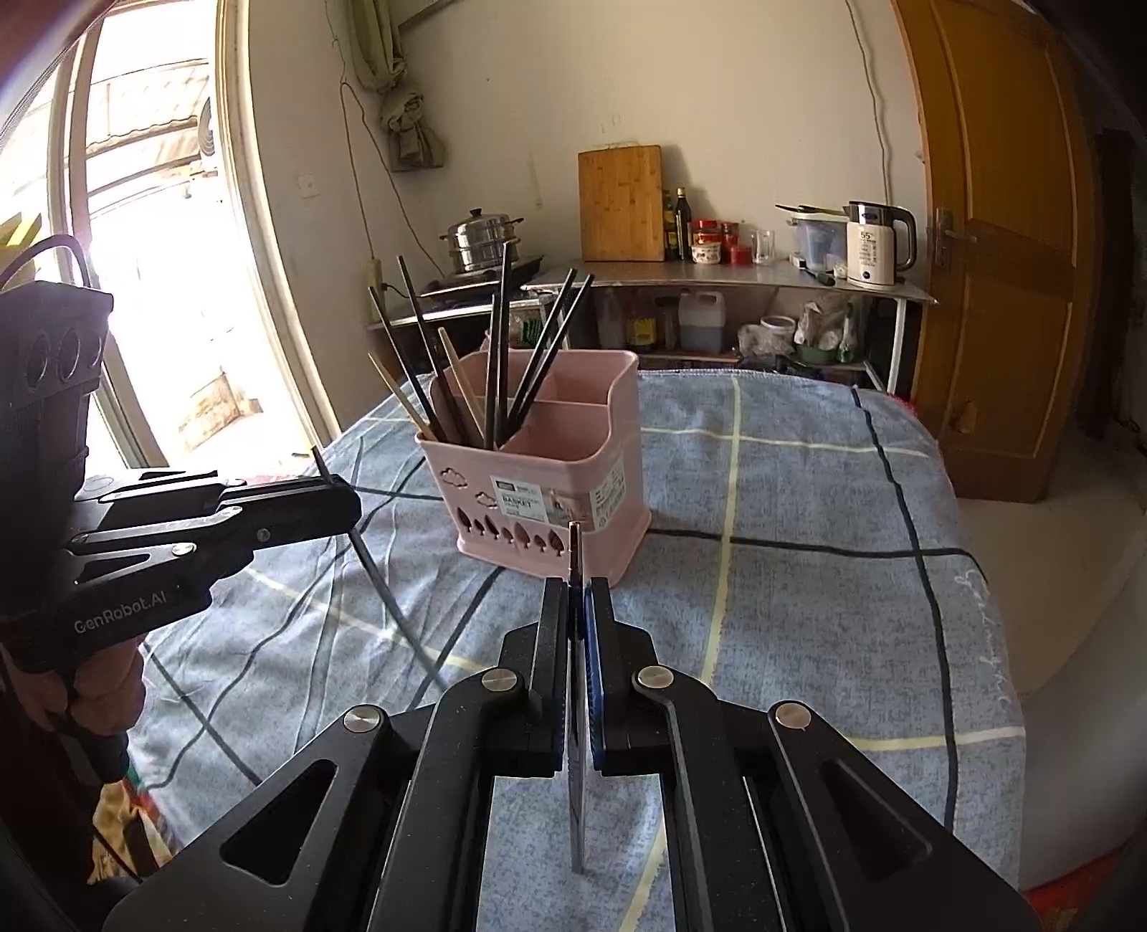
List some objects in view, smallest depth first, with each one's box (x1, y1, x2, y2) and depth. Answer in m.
- pink plastic utensil basket: [417, 350, 650, 584]; 0.297 m
- white electric kettle: [845, 201, 917, 287]; 0.813 m
- clear plastic container: [791, 214, 847, 272]; 1.021 m
- clear drinking glass: [751, 229, 775, 265]; 1.210 m
- dark glass bottle: [675, 187, 693, 262]; 1.268 m
- wooden cutting board: [579, 146, 664, 262]; 1.299 m
- clear plastic container: [679, 291, 726, 354]; 1.385 m
- clear plastic container: [594, 288, 626, 350]; 1.502 m

